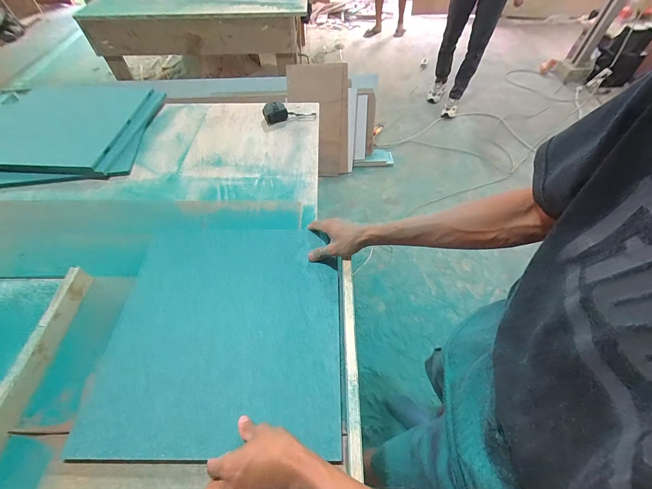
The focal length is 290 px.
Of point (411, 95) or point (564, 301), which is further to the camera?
point (411, 95)

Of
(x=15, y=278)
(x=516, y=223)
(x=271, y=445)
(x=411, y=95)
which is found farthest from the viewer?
(x=411, y=95)

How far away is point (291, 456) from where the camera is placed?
328 mm

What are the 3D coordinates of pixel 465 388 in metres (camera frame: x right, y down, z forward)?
(0.205, 0.212, 0.419)

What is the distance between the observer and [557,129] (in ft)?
6.525

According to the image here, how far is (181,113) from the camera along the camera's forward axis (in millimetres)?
930

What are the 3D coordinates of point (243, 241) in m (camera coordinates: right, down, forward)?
(-0.173, -0.007, 0.601)

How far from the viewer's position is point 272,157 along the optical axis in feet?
2.619

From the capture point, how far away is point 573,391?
0.271 metres

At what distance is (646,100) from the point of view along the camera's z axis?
0.230 metres

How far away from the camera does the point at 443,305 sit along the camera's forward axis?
1403 millimetres

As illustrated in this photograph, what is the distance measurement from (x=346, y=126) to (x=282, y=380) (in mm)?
1596

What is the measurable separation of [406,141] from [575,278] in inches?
77.85

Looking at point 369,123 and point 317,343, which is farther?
point 369,123

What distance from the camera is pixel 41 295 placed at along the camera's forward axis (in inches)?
22.38

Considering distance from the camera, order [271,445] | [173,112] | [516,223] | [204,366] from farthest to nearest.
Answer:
[173,112]
[204,366]
[516,223]
[271,445]

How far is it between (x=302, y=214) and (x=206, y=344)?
0.344m

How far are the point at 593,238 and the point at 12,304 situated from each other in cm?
91.8

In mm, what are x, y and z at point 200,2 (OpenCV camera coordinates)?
(-706, -1356, 1598)

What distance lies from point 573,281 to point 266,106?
0.869 m

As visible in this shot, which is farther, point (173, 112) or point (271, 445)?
point (173, 112)

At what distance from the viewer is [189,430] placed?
0.420 meters

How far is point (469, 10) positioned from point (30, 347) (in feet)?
7.828
